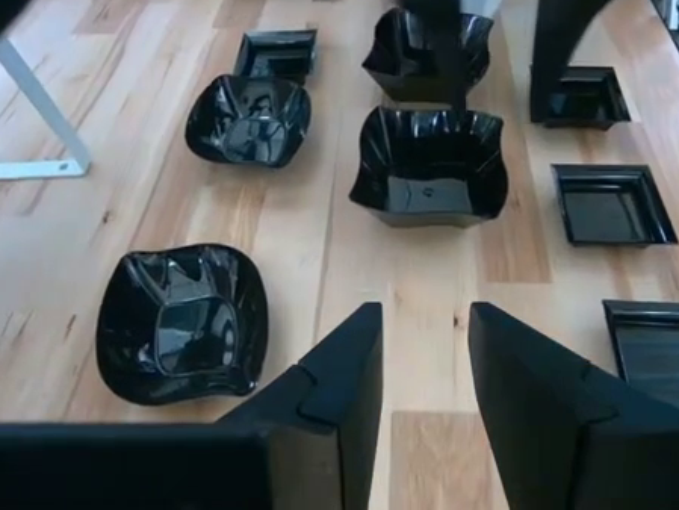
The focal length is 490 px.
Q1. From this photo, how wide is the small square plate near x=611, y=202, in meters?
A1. It's about 0.061 metres across.

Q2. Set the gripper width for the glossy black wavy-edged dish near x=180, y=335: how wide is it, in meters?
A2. Around 0.083 metres, I'd say.

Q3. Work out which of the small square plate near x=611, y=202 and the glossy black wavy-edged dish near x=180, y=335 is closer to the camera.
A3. The glossy black wavy-edged dish, by the look of it.

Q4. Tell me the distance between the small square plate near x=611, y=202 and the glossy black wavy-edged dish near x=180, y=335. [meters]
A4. Best guess: 0.265 metres.

